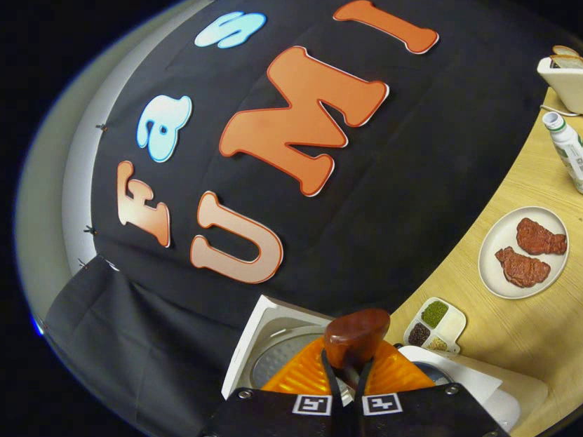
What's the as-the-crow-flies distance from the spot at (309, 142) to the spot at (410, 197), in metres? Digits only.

0.297

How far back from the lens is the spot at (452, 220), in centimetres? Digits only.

49.9

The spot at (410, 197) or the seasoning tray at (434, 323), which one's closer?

seasoning tray at (434, 323)

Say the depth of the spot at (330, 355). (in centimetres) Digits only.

9.2

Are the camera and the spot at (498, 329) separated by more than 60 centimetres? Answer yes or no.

no

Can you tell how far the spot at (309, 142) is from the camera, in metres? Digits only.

0.507

